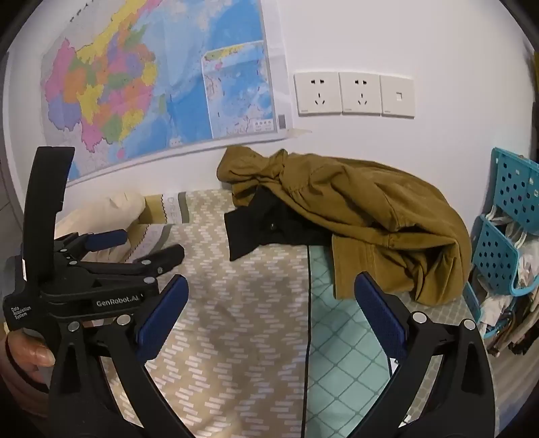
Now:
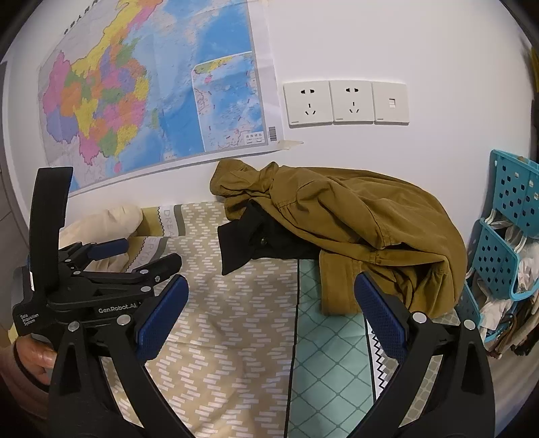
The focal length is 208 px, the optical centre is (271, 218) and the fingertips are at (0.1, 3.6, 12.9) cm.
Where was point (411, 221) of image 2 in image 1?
[423, 205]
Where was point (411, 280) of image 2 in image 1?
[422, 265]
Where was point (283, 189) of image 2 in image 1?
[295, 173]
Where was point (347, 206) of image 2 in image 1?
[361, 188]
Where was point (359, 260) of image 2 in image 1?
[372, 244]
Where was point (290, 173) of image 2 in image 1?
[301, 158]
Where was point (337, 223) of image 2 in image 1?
[350, 207]
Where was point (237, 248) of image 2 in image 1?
[245, 234]
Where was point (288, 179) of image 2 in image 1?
[300, 163]
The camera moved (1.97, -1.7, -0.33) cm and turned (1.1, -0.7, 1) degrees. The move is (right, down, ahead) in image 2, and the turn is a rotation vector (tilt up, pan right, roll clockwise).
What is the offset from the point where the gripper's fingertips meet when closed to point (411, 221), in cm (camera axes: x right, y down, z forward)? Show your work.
In image 1: (423, 205)
Lens distortion: too large to triangulate
Depth by eye ≈ 18.8 cm
Right of the camera ≈ 15.0 cm
Down from the camera ≈ 0.2 cm
Offset = (right, down, depth) - fingertips = (15.0, 0.2, 18.8) - (0.1, 3.6, 12.9) = (14.9, -3.4, 5.9) cm
If I closed now, would that point be between the fingertips? no
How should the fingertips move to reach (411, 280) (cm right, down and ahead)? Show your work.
In image 1: (422, 265)
Lens distortion: too large to triangulate
Depth by eye ≈ 20.1 cm
Right of the camera ≈ 16.9 cm
Down from the camera ≈ 7.5 cm
Offset = (right, down, depth) - fingertips = (16.9, 7.5, 20.1) - (0.1, 3.6, 12.9) = (16.8, 3.9, 7.2) cm
If I closed now, would that point be between the fingertips? no
